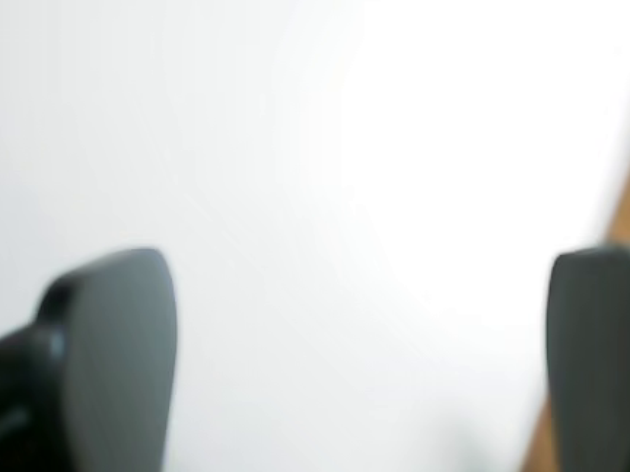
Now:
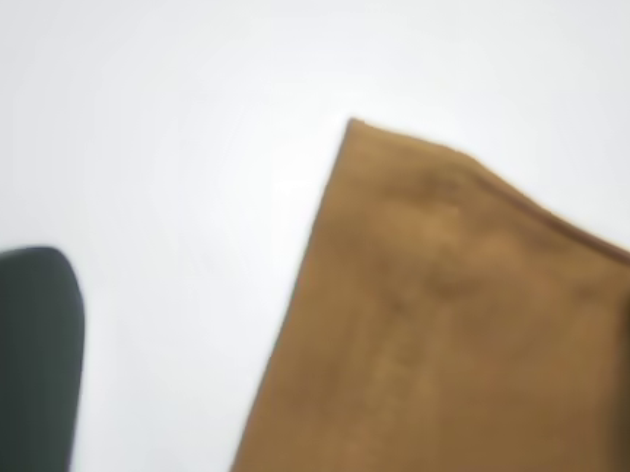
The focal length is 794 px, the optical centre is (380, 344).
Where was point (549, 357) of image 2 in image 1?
out of view
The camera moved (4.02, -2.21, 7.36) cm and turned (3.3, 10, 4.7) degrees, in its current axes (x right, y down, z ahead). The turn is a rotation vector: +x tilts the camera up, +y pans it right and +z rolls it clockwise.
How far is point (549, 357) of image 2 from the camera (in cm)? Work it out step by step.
Match in image 1: out of view, so can't triangulate
Estimated depth ~ 11.2 cm
